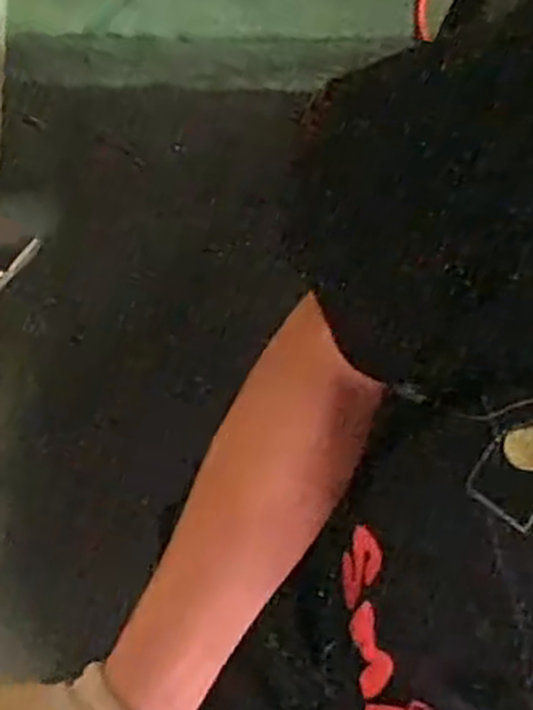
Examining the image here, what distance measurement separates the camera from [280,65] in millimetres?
1751

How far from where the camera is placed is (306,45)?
1.72m

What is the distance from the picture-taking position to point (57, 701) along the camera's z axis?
1.521 feet

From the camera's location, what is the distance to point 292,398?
1.562 feet

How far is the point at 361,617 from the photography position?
46.9 cm

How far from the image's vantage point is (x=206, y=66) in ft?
5.69

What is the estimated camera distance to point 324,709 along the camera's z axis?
2.146 feet
